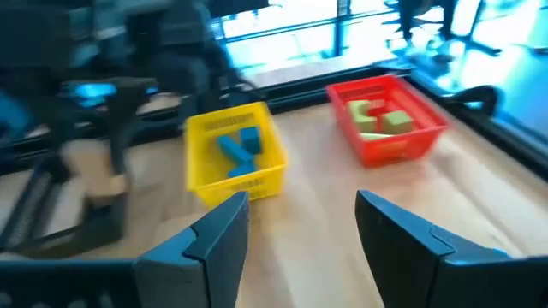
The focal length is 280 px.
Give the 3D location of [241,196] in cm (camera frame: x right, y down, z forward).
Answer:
(-1.4, 1.5, 10.0)

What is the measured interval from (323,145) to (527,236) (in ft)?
0.833

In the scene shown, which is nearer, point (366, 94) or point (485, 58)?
point (366, 94)

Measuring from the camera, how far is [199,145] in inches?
16.05

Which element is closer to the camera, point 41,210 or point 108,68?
point 108,68

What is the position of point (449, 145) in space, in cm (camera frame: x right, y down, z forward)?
(24.2, -1.3, 39.3)

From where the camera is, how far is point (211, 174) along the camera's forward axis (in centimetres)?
39.5

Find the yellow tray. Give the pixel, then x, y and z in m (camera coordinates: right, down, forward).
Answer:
[231,184], at (-0.053, 0.033, 0.310)

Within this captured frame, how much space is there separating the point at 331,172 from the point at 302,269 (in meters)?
0.142

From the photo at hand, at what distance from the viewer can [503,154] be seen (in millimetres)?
368

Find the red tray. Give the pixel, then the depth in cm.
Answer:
(390,145), 34.8 cm

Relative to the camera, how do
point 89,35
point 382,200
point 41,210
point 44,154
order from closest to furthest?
1. point 382,200
2. point 89,35
3. point 41,210
4. point 44,154

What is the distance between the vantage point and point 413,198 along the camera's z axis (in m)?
0.330

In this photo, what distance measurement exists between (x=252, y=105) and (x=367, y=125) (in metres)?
0.173

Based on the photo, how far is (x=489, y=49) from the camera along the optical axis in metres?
2.646

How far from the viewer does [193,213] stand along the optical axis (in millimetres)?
347

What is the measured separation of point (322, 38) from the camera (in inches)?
126.71

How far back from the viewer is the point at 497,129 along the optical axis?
1.264ft

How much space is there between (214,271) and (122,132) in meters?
0.209
